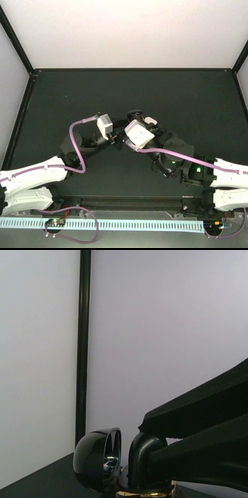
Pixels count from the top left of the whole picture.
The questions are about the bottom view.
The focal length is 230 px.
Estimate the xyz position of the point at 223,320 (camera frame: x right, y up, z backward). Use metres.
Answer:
(0.281, 0.151, -0.611)

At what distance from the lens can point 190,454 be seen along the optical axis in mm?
71

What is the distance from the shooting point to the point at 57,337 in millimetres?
773

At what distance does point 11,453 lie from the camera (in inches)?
26.44

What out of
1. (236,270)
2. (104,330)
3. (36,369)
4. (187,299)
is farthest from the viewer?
(104,330)

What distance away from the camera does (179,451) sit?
0.07 m

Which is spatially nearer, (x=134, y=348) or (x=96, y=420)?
(x=134, y=348)

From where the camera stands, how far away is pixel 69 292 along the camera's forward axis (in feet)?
2.62

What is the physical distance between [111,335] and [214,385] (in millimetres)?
760

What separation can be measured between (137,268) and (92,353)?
33.9 centimetres

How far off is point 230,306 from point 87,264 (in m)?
0.53

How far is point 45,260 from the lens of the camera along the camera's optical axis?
0.70m

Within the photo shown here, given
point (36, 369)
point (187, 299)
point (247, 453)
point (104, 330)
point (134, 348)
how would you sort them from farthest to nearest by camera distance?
point (104, 330), point (134, 348), point (36, 369), point (187, 299), point (247, 453)

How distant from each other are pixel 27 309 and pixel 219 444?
70.8 centimetres

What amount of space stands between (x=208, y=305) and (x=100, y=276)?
412 millimetres

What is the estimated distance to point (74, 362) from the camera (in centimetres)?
85.9

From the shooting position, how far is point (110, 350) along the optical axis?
0.82 m

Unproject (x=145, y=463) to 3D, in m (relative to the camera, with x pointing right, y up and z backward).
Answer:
(0.008, -0.031, -0.077)

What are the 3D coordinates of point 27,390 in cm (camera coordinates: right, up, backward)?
(-28.7, -4.9, -69.9)

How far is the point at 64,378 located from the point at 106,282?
0.37 meters

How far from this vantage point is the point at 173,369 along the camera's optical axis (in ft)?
2.30

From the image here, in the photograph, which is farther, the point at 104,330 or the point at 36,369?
the point at 104,330
